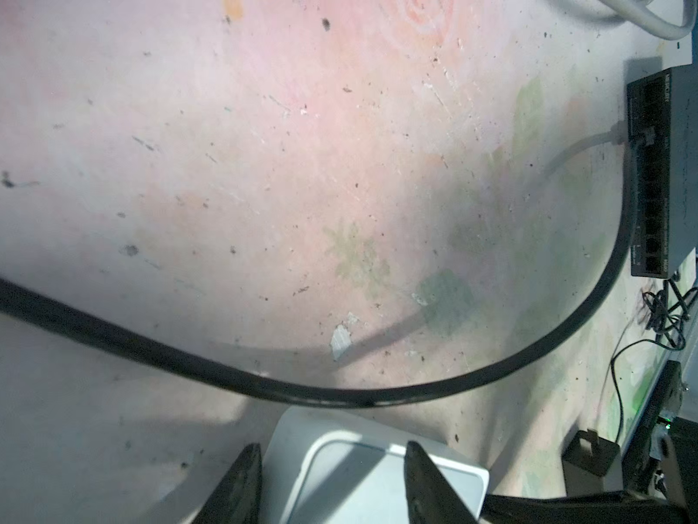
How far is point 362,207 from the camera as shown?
0.118 meters

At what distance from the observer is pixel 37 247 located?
0.065 metres

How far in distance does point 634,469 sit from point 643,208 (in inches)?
10.31

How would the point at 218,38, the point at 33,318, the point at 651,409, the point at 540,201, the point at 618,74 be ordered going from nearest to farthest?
the point at 33,318 → the point at 218,38 → the point at 540,201 → the point at 618,74 → the point at 651,409

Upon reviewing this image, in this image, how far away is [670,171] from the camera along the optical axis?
26.5cm

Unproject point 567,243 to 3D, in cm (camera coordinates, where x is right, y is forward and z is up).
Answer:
(15.5, 22.2, 1.1)

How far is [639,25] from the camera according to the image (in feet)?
0.910

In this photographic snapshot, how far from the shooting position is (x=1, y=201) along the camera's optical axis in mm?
62

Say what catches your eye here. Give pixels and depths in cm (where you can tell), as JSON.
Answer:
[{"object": "black switch", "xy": [665, 181], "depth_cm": 26.9}, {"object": "thick black cable sleeve", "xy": [240, 377]}]

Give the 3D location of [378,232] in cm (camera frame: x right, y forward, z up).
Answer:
(1.2, 12.3, 1.1)

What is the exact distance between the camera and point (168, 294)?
80mm

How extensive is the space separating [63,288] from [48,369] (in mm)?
19

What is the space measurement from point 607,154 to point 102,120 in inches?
12.87

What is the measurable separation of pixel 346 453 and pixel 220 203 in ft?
0.270

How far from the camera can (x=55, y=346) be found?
66 mm

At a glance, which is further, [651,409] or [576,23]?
[651,409]

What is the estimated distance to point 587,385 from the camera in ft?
0.847

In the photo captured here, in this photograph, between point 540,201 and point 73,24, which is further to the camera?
point 540,201
